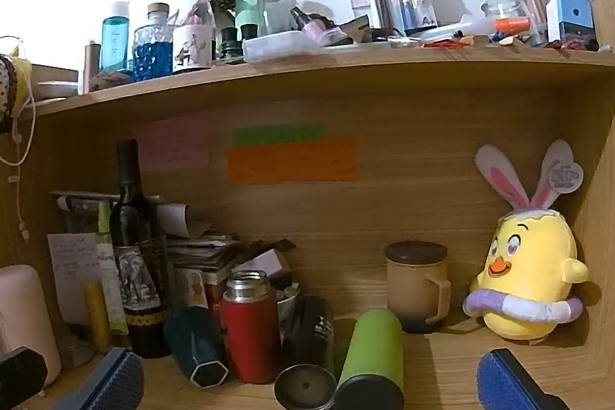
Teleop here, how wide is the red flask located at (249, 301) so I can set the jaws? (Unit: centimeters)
5.8
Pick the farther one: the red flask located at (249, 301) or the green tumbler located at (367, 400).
red flask
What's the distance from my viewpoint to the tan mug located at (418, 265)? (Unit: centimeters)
51.8
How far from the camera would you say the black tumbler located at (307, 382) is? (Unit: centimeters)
38.2
